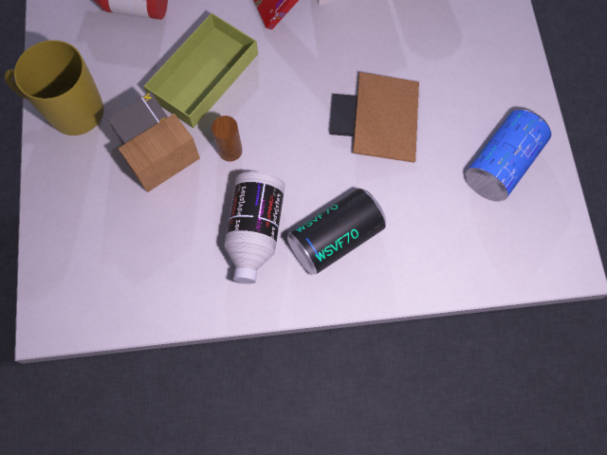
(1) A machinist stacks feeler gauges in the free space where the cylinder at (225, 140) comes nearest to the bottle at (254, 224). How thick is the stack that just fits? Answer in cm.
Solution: roughly 4 cm
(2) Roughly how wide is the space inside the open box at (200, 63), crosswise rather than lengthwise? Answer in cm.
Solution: roughly 8 cm
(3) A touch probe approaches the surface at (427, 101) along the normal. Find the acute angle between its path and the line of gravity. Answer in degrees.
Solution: roughly 0°
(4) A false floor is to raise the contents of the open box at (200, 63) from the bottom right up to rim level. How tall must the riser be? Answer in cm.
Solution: roughly 3 cm
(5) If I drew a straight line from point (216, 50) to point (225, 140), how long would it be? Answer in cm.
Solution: roughly 20 cm
